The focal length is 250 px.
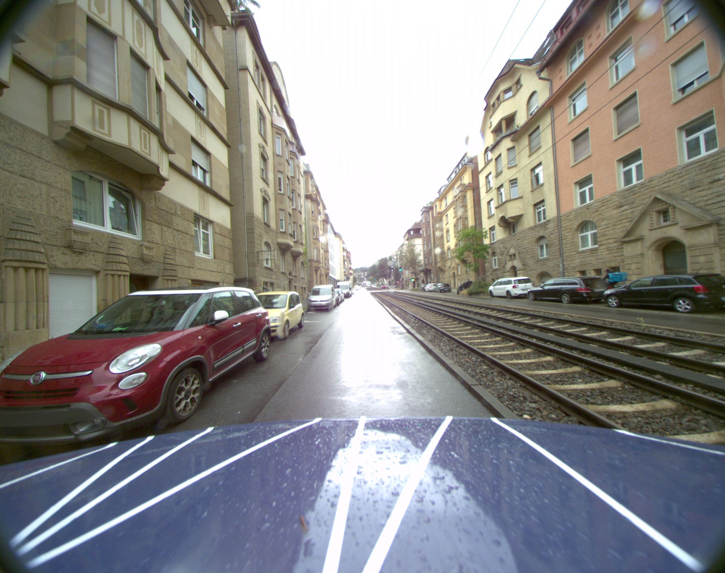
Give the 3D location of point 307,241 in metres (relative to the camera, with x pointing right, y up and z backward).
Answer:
(-7.05, 6.01, -31.83)

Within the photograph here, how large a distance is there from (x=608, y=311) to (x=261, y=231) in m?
19.7

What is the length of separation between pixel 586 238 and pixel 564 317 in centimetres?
1386

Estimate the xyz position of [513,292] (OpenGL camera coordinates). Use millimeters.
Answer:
(11384, -268, -19430)

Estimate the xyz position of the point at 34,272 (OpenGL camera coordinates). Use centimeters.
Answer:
(-667, 34, -516)

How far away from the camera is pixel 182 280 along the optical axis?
966 cm

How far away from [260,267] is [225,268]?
4.40 metres

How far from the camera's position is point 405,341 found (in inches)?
307

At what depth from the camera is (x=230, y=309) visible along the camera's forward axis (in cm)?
451

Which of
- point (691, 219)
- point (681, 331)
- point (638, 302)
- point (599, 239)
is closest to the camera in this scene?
point (681, 331)

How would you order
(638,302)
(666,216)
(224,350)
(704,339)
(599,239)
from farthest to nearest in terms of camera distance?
1. (599,239)
2. (666,216)
3. (638,302)
4. (704,339)
5. (224,350)

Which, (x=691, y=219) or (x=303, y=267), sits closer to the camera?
(x=691, y=219)

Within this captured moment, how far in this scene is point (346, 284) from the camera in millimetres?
38213

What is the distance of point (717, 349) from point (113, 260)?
14424mm

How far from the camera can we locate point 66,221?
19.4 feet

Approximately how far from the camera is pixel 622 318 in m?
9.62

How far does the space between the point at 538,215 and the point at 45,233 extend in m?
29.7

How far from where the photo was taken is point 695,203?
40.0 ft

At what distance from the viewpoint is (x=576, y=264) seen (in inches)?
760

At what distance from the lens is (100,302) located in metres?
6.60

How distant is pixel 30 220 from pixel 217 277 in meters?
6.73

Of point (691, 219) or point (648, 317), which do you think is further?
point (691, 219)

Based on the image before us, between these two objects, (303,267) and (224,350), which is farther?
(303,267)
